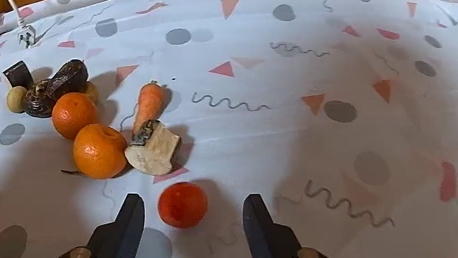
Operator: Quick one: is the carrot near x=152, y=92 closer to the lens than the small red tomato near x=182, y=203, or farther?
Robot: Farther.
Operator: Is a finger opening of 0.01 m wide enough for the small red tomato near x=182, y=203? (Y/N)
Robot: N.
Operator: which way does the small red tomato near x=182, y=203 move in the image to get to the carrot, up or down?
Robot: Up.
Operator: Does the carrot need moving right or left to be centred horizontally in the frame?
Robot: Right.
